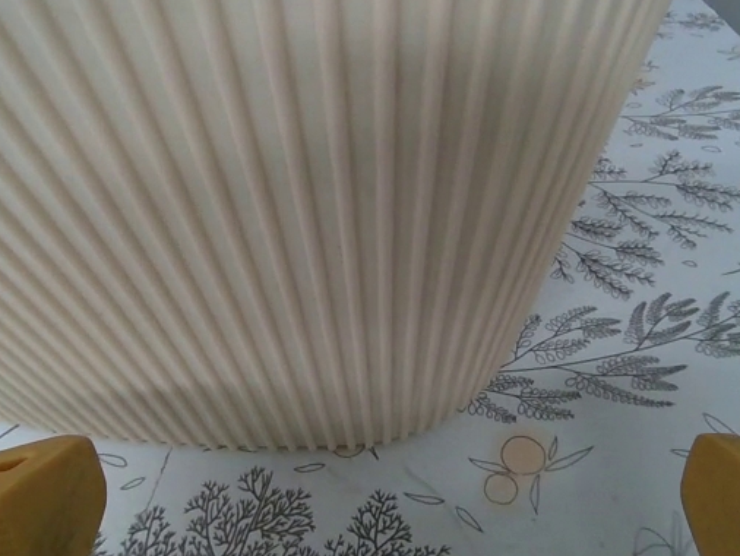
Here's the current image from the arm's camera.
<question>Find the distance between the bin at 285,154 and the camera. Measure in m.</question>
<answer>0.08</answer>
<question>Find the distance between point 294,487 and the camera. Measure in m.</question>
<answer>0.15</answer>
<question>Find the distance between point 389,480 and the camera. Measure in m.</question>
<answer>0.15</answer>
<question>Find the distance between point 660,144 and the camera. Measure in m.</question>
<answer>0.23</answer>
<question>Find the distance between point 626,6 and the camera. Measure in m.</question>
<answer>0.07</answer>
